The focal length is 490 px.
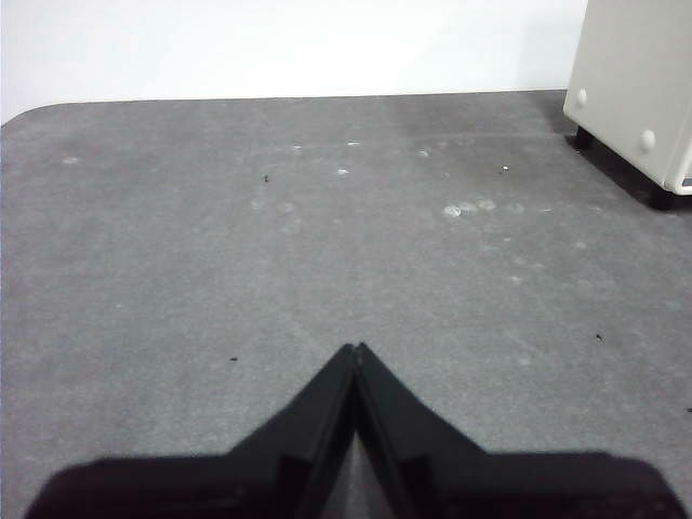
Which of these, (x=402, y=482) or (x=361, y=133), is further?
(x=361, y=133)

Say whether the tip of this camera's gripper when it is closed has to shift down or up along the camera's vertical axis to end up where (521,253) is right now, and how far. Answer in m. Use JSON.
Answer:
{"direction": "up", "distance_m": 0.035}

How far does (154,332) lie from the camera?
0.301 meters

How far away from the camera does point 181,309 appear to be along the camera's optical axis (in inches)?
12.53

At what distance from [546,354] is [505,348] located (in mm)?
23

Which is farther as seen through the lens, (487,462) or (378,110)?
(378,110)

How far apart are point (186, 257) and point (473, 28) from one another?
524 millimetres

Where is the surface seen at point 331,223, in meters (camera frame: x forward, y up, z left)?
(0.410, 0.031, 0.019)

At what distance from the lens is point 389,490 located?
80mm

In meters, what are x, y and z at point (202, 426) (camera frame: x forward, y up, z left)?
(0.245, -0.083, 0.075)

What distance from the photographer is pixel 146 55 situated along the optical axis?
0.648 metres

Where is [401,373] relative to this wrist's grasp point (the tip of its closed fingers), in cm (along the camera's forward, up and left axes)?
(14.9, -3.3, -2.5)

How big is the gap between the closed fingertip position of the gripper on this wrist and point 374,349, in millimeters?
166

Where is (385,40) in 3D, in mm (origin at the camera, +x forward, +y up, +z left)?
(669, 299, -42)

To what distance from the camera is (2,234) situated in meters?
0.395

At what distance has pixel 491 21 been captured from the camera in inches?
26.39

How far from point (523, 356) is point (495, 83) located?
1.809 ft

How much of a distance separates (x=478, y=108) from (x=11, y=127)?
59.3cm

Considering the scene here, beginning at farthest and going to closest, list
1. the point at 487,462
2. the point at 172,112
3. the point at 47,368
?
the point at 172,112 → the point at 47,368 → the point at 487,462

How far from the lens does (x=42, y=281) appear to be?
34.4 centimetres

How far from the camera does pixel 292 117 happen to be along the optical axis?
0.634 metres

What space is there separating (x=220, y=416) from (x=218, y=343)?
0.178 feet

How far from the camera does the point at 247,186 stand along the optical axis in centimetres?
46.7

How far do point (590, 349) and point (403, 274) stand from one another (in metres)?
0.128

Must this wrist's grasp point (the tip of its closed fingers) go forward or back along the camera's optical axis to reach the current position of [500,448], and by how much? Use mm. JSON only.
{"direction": "forward", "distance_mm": 111}

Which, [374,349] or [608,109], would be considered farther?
[608,109]

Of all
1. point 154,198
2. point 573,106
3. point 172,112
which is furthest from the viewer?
point 172,112
